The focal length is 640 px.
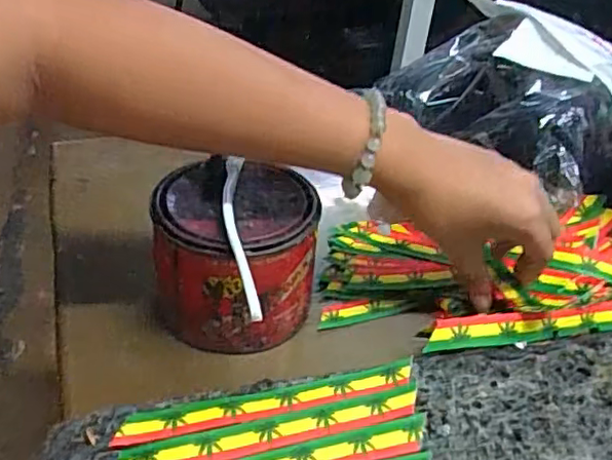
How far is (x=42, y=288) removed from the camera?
1.46m

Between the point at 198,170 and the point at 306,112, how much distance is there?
4.44 inches

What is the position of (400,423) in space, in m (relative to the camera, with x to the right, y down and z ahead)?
(0.054, 0.109, 0.359)

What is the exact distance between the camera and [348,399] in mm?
371

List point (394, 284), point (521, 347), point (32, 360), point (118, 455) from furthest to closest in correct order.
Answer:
point (32, 360)
point (394, 284)
point (521, 347)
point (118, 455)

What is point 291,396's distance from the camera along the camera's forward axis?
1.216ft

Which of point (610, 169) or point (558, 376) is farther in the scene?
point (610, 169)

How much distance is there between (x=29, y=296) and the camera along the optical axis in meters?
1.45

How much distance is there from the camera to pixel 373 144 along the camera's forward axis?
1.145 feet

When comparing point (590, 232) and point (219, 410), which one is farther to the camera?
point (590, 232)

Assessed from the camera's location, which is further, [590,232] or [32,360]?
[32,360]

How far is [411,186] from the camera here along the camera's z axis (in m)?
0.36

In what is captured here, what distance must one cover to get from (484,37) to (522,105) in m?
0.14

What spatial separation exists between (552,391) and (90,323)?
30.0cm

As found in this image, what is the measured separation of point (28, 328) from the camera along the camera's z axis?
1333 mm

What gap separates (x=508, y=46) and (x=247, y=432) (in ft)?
1.28

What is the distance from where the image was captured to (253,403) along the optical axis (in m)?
0.36

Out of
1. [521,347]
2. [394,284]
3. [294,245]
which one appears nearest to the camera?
[294,245]

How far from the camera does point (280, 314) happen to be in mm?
404

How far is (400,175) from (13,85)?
202mm

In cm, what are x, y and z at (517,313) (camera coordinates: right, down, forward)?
(13.9, 5.5, 41.9)

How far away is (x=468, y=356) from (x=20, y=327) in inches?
46.17

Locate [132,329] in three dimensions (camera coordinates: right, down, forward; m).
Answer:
(-0.116, 0.066, 0.426)
